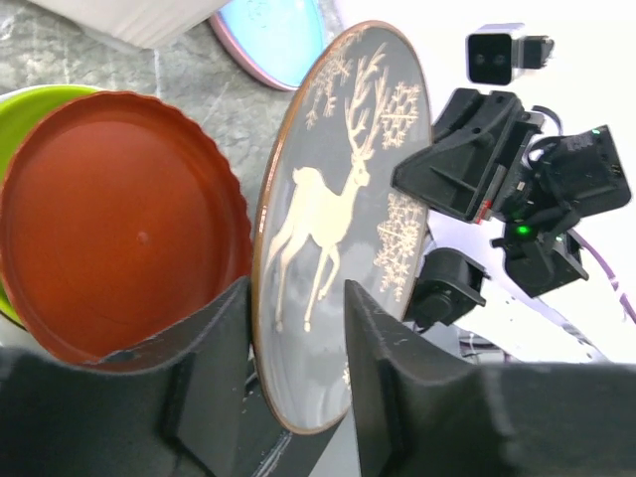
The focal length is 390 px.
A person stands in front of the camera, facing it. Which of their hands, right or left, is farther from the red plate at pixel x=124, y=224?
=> left
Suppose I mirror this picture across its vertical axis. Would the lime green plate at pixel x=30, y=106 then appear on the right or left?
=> right
